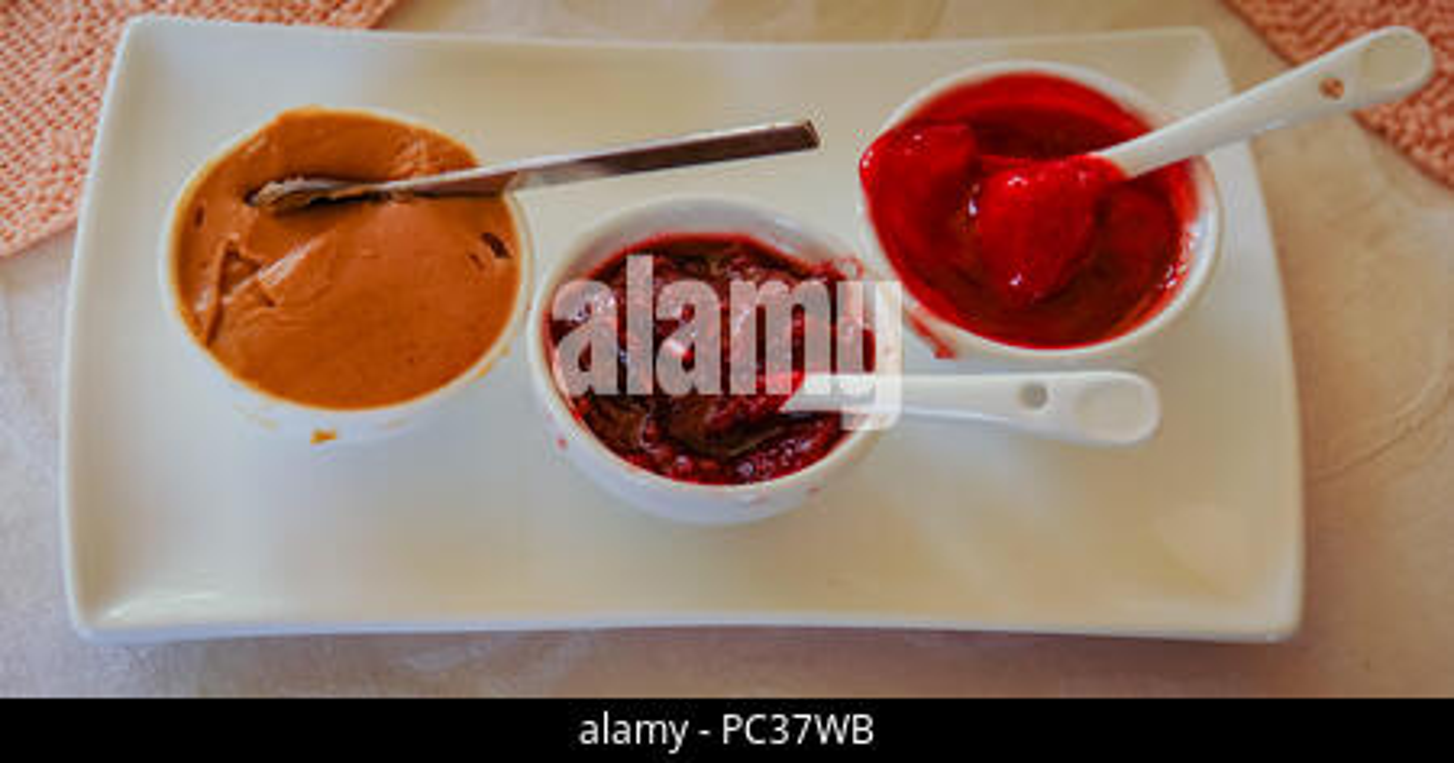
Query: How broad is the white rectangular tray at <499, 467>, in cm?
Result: Approximately 12.6cm.
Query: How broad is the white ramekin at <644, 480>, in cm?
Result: Approximately 7.5cm.
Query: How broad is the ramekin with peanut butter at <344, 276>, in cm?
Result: Approximately 7.6cm.
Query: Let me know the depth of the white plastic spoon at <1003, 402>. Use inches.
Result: Approximately 14.8in.
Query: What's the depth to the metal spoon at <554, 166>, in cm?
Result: Approximately 42.5cm.
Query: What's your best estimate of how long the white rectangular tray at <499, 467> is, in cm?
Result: Approximately 26.9cm.
